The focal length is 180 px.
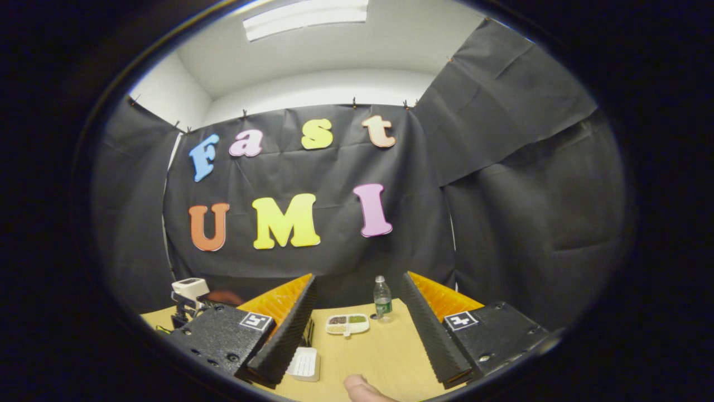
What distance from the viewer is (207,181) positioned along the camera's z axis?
76.6 centimetres

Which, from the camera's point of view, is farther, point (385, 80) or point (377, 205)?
point (385, 80)

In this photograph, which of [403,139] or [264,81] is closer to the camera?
[403,139]

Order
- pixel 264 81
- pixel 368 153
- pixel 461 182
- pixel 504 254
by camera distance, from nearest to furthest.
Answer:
pixel 504 254
pixel 461 182
pixel 368 153
pixel 264 81

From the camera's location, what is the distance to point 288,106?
111.1 centimetres

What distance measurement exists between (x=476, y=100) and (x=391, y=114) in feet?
2.270

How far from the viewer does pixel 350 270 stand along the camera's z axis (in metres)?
0.856

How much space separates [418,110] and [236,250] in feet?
5.131

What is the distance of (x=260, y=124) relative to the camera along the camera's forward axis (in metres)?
0.979

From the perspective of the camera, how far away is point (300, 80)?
1.323m

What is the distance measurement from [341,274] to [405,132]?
1.064m

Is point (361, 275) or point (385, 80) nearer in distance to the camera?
point (361, 275)

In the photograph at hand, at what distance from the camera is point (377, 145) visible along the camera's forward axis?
3.441ft

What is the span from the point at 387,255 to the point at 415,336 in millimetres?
543

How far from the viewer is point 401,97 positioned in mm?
1287

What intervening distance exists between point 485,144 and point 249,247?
126.4cm

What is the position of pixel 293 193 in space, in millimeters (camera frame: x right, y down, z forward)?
(-348, -68, 921)

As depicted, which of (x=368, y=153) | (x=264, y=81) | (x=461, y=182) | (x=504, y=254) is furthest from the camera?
(x=264, y=81)

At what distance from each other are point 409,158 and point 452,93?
0.553 metres

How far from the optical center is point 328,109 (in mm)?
1087

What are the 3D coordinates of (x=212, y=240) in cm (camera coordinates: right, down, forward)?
(-78.9, 22.2, 71.7)

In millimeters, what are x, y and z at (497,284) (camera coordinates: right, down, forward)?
(626, 408, 550)

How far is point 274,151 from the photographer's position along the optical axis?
0.957 meters
